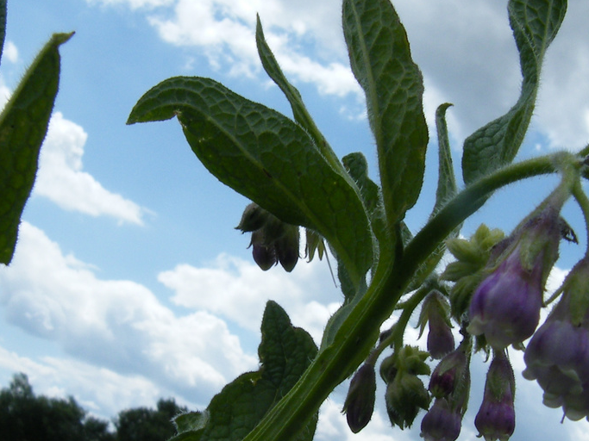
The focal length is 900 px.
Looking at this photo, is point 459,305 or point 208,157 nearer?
point 208,157

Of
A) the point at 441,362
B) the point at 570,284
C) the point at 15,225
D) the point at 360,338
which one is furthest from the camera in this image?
the point at 441,362

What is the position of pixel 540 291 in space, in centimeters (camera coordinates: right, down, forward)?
(34, 10, 125)

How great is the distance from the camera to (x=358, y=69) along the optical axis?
4.24ft

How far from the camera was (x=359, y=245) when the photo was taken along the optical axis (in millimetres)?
1184

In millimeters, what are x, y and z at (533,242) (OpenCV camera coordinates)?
(337, 32, 1271)

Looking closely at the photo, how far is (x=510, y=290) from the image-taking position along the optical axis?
1.24 metres

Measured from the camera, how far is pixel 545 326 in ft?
4.18

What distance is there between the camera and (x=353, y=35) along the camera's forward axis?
1.31 metres

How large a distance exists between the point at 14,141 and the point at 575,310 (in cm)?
83

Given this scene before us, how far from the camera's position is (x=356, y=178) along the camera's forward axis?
1.63 metres

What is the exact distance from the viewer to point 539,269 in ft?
4.14

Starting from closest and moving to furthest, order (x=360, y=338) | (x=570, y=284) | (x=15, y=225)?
1. (x=15, y=225)
2. (x=360, y=338)
3. (x=570, y=284)

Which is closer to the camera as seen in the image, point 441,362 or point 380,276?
point 380,276

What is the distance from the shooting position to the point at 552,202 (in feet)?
4.26

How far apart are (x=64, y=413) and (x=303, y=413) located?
46713mm

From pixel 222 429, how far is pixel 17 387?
141 feet

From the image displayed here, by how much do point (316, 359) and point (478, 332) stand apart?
11.3 inches

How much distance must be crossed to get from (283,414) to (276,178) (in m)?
0.30

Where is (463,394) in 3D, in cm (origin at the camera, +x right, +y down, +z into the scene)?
(32, 33, 167)

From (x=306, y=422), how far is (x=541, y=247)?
0.42m

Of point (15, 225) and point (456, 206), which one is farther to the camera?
point (456, 206)

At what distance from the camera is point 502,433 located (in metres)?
1.61
